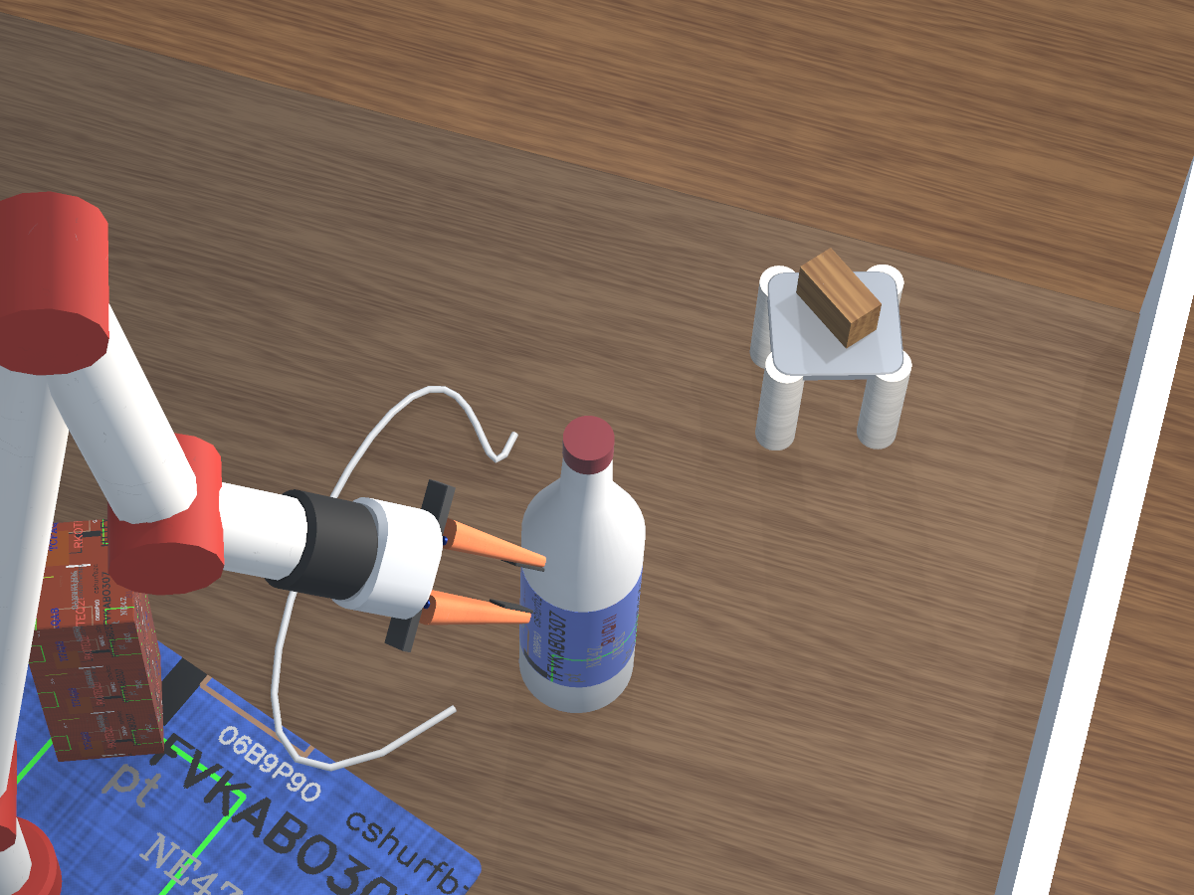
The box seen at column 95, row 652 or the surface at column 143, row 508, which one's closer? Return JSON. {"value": "surface at column 143, row 508"}
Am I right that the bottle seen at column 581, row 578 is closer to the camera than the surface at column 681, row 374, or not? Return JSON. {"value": true}
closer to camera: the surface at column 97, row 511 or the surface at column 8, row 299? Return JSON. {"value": "surface at column 8, row 299"}
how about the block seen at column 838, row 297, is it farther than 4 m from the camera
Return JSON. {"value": false}
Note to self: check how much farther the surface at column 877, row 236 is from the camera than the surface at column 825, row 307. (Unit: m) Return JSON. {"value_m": 1.15}
